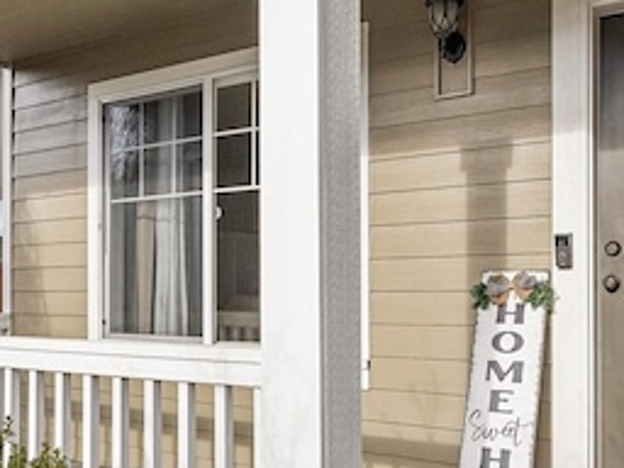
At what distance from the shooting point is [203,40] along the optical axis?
13.0 ft

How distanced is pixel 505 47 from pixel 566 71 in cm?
29

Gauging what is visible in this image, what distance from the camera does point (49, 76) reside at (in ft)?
15.3

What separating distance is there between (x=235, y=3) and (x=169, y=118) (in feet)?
2.34

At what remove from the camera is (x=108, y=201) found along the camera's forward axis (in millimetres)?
4363

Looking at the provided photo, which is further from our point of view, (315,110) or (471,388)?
(471,388)

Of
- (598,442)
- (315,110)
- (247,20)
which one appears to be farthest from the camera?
(247,20)

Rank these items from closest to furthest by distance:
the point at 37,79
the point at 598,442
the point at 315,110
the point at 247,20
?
1. the point at 315,110
2. the point at 598,442
3. the point at 247,20
4. the point at 37,79

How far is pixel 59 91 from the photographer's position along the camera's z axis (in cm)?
462

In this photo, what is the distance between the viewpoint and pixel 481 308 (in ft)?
9.85

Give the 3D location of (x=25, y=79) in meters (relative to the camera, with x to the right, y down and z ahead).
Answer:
(-1.69, -0.90, 4.80)

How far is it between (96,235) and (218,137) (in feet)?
3.12

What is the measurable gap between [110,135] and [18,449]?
2806 millimetres

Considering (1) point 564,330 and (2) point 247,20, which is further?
(2) point 247,20

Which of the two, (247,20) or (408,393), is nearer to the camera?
(408,393)

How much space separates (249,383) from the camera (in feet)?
6.40

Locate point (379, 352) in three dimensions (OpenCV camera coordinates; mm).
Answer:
(290, 511, 3311)

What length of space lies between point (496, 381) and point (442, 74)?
1252mm

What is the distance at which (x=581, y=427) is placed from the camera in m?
2.77

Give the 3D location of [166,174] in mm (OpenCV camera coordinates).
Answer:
(-750, -300, 4153)

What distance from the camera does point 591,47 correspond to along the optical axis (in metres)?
2.88

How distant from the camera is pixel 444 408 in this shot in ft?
10.3

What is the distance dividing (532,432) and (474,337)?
45 cm
